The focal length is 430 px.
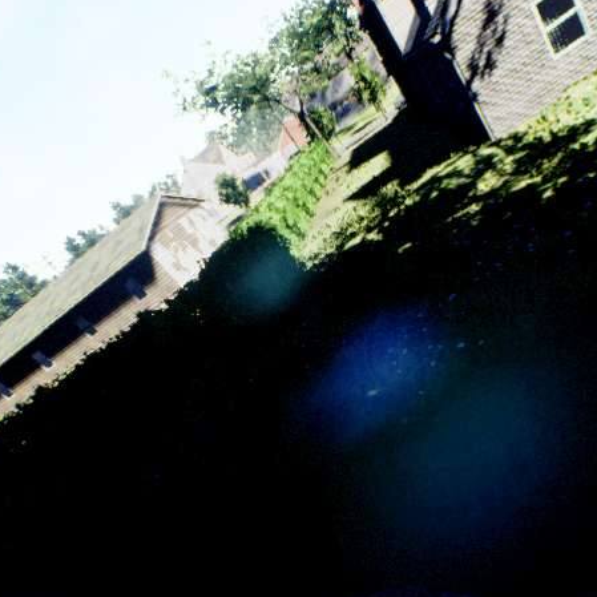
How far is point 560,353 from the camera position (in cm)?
468

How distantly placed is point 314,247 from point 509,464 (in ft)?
44.6

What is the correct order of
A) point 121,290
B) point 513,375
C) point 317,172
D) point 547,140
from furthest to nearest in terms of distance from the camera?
point 317,172, point 121,290, point 547,140, point 513,375

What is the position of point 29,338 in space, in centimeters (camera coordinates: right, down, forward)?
(-1756, 270, 2895)

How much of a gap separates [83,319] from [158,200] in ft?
36.4

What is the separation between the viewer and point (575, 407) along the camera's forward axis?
4.09 metres

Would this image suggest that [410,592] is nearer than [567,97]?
Yes

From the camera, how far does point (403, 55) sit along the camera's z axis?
19299 mm

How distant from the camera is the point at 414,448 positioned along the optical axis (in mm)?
5047

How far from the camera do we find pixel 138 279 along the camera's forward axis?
27.5 metres

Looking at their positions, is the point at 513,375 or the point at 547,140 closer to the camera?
the point at 513,375

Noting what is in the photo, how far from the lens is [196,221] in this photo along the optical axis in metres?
33.5

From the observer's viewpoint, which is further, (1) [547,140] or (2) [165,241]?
(2) [165,241]

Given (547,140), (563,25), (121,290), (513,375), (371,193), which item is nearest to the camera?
(513,375)

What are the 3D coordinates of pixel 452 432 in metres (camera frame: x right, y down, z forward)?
(1.83, 1.59, 4.85)

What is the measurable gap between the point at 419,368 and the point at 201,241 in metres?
28.2

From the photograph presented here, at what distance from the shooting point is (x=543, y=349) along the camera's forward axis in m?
4.90

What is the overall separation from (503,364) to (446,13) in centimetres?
1018

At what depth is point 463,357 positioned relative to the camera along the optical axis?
583 cm

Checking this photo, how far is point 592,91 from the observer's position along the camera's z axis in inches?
402

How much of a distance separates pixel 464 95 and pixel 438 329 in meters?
9.81

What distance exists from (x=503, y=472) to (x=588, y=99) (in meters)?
9.94

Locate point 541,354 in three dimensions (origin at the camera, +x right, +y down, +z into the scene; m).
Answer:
(2.88, 0.67, 4.84)
